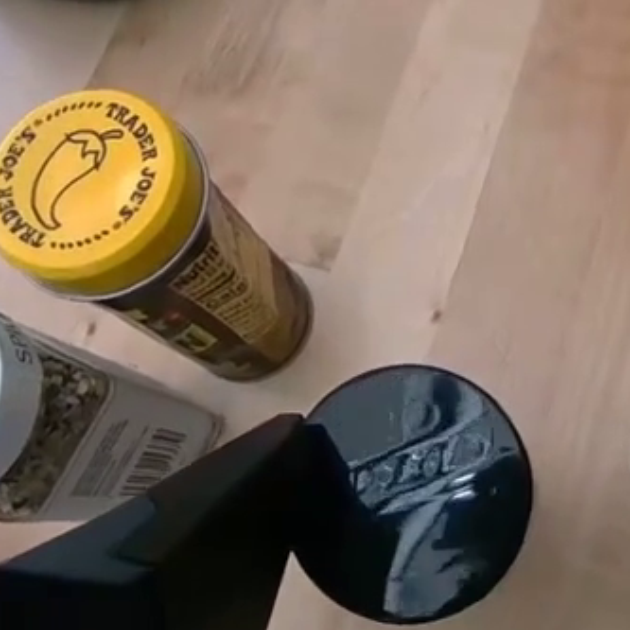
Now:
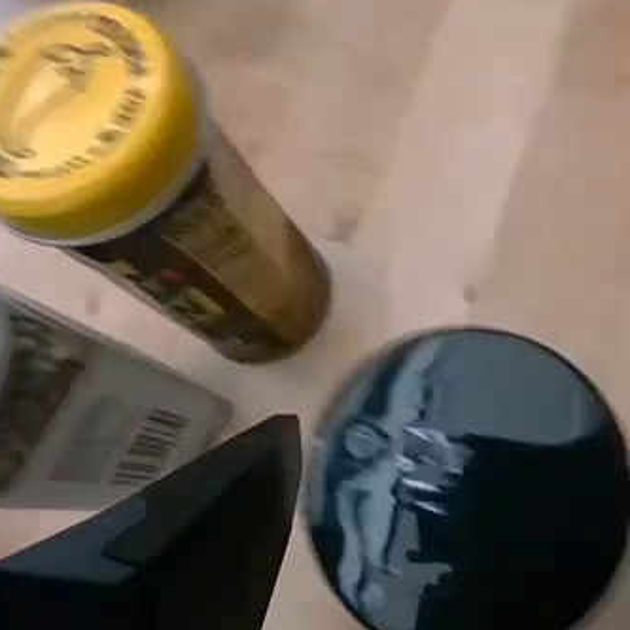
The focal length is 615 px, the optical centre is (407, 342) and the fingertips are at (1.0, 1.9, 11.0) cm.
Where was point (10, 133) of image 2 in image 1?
[37, 206]
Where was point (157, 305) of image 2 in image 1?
[162, 340]
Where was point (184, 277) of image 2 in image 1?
[186, 317]
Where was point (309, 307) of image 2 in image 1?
[293, 330]
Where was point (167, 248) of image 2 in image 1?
[172, 296]
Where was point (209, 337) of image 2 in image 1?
[205, 363]
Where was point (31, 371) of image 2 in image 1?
[58, 405]
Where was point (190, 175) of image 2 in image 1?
[192, 236]
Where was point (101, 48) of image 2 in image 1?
[114, 131]
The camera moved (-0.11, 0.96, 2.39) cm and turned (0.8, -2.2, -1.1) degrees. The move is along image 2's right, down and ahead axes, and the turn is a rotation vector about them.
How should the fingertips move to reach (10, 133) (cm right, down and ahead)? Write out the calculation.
Same point in image 1: (37, 206)
Lens distortion: small
Without the rotation = (37, 206) rotated by (-0.8, 2.2, 1.1) degrees = (72, 211)
Parallax in y = 211 - 133 = 78 px
Pixels from centre = 211 - 342 = -131 px
Depth = (focal length × move down - pixels from centre × move ahead) / parallax = (615 × 0.96 - (-131) × 2.39) / 78 = (590.4 - (-313.09)) / 78 = 903.49 / 78 = 11.6 cm
Right of the camera = (x - centre x) × depth / focal length = (10 - 407) × 11.6 / 615 = -7.5 cm
Down from the camera = (y - centre y) × depth / focal length = (133 - 342) × 11.6 / 615 = -3.9 cm
From the fingertips = (right, down, depth) - fingertips = (-7.5, -3.9, 11.6) - (1.0, 1.9, 11.0) = (-8.5, -5.8, 0.6) cm
Would the fingertips close on that exact spot? no
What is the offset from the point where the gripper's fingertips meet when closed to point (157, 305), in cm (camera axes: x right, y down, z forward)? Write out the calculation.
Same point in image 1: (162, 340)
Lens distortion: small
Without the rotation = (162, 340) rotated by (-0.8, 2.2, 1.1) degrees = (189, 344)
Parallax in y = 344 - 305 = 39 px
Pixels from centre = 344 - 342 = 2 px
Depth = (focal length × move down - pixels from centre × move ahead) / parallax = (615 × 0.96 - 2 × 2.39) / 39 = (590.4 - 4.78) / 39 = 585.62 / 39 = 15.0 cm
Right of the camera = (x - centre x) × depth / focal length = (157 - 407) × 15.0 / 615 = -6.1 cm
Down from the camera = (y - centre y) × depth / focal length = (305 - 342) × 15.0 / 615 = -0.9 cm
From the fingertips = (right, down, depth) - fingertips = (-6.1, -0.9, 15.0) - (1.0, 1.9, 11.0) = (-7.1, -2.8, 4.0) cm
Would the fingertips close on that exact spot? no
